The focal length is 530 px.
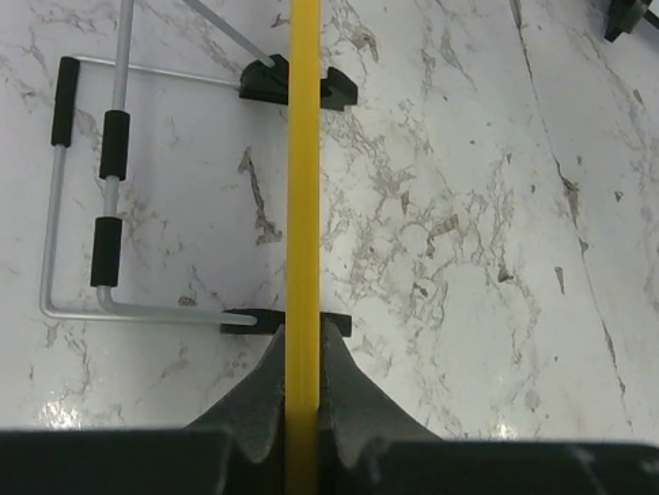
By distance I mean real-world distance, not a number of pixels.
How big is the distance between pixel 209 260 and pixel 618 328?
313 mm

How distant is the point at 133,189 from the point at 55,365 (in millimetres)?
106

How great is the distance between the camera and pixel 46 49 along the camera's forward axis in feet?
1.01

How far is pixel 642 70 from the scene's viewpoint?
480 millimetres

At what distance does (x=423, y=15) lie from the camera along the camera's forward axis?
0.41 metres

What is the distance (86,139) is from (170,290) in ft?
0.33

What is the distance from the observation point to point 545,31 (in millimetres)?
448

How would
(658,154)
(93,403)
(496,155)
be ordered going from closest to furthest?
(93,403) → (496,155) → (658,154)

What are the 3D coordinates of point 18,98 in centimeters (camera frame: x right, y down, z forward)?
(-17.5, -8.4, 29.5)

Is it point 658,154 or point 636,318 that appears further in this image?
point 658,154

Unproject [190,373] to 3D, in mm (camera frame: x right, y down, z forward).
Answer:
(-78, 71, 296)

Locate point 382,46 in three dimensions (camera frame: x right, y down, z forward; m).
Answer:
(0.038, -0.144, 0.389)

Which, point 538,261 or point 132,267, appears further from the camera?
point 538,261

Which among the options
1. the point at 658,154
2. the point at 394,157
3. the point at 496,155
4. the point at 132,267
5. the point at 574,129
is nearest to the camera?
the point at 132,267

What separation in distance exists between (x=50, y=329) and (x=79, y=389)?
0.04 m

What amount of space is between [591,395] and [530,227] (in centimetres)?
13.0

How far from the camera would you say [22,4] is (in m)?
0.31

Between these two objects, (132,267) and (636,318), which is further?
(636,318)

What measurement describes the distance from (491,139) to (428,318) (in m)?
0.15

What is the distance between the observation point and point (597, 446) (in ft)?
0.11

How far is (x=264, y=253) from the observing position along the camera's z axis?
0.33 meters

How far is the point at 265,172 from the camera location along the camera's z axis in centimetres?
33.7

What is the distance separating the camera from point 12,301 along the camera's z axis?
273 mm
